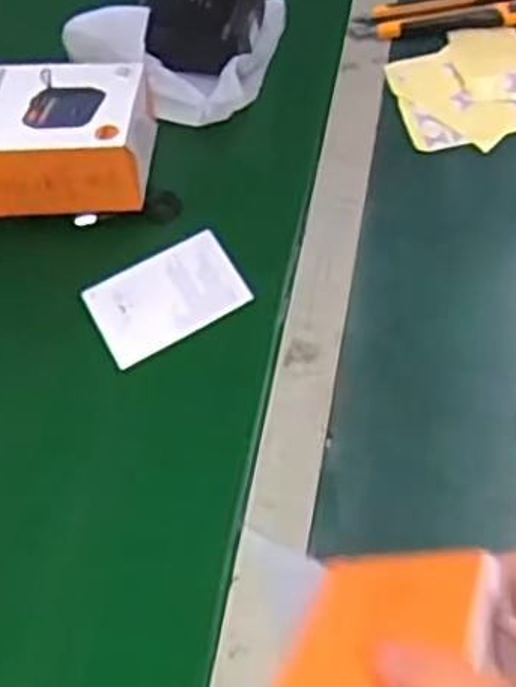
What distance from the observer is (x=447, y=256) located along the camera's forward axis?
0.606 m

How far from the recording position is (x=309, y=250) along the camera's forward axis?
631 millimetres

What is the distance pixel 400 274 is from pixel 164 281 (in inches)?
6.57

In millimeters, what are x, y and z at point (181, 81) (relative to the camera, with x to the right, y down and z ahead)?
(-62, -209, 694)

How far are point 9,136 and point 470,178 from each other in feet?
1.085

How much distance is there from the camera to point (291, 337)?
596mm

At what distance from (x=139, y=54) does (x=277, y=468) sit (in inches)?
13.26

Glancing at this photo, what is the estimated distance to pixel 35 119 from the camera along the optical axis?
0.621 meters

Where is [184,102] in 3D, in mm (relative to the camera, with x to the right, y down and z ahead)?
(-59, -191, 692)

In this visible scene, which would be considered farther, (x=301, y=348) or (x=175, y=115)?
(x=175, y=115)

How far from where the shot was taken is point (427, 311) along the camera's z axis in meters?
0.589

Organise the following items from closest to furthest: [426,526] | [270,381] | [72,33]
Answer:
[426,526], [270,381], [72,33]

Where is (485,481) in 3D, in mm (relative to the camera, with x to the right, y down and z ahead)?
(137, 83, 536)

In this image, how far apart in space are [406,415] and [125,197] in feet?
0.822

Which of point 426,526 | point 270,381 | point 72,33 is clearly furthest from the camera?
point 72,33

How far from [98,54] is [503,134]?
0.319 m

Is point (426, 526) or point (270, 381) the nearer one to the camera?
point (426, 526)

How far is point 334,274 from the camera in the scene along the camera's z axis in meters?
0.625

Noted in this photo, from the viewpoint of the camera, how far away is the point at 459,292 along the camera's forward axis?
592mm

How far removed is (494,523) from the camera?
1.720ft

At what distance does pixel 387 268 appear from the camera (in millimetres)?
608

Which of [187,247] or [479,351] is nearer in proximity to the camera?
[479,351]

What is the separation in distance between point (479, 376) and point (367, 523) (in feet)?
0.387
